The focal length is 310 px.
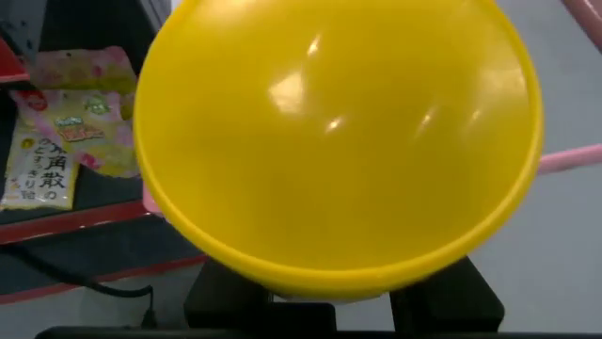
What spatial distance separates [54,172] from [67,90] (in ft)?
0.712

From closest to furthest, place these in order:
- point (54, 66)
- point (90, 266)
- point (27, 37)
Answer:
point (27, 37)
point (54, 66)
point (90, 266)

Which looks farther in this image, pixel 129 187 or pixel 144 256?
pixel 144 256

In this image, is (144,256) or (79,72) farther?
(144,256)

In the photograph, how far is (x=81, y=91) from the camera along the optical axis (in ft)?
1.629

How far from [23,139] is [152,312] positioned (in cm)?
61.5

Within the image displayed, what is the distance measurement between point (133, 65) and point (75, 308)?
2.758ft

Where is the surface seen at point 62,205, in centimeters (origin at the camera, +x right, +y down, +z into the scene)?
(-46.8, 7.0, 60.6)

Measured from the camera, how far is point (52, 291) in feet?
3.163

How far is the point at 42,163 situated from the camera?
623 mm

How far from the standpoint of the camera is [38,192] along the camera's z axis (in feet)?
1.982

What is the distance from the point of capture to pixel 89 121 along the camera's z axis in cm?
51.4

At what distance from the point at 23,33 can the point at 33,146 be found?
48.3 cm

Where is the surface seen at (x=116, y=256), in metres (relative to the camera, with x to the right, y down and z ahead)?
(-0.576, 0.273, 0.967)

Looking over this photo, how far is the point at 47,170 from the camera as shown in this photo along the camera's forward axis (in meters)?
0.618

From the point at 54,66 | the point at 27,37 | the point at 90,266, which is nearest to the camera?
the point at 27,37

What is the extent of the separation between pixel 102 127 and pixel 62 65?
130 mm

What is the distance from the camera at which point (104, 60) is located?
53.9 centimetres

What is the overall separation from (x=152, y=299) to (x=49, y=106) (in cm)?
71.0

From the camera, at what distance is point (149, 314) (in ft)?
3.116

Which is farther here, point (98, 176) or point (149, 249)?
point (149, 249)

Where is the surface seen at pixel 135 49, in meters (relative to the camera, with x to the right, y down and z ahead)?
(-0.307, -0.229, 0.577)

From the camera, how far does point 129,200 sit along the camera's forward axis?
24.82 inches
